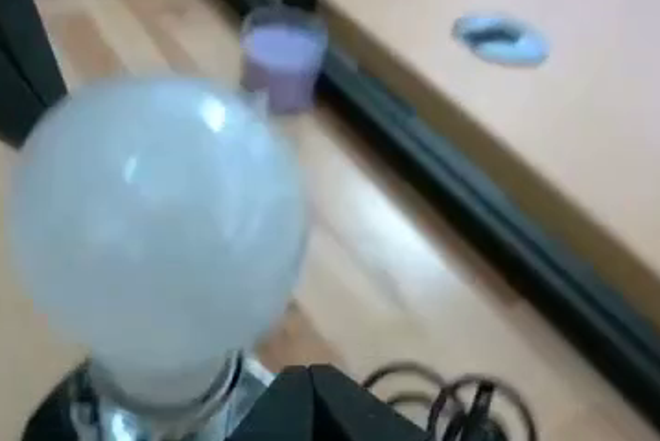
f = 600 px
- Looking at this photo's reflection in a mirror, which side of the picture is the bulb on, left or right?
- right
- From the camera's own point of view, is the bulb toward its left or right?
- left
